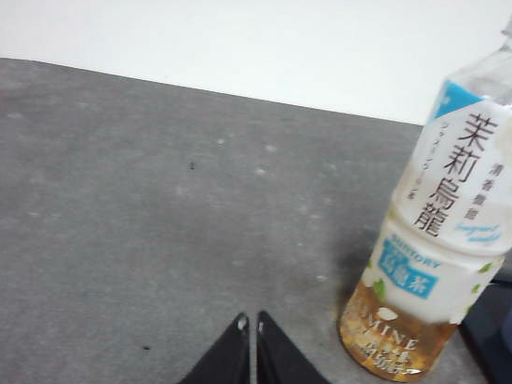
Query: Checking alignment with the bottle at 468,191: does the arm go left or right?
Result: right
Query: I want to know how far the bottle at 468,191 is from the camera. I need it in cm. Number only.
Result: 19.1
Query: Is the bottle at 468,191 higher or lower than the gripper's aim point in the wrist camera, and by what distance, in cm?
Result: 1.8 up
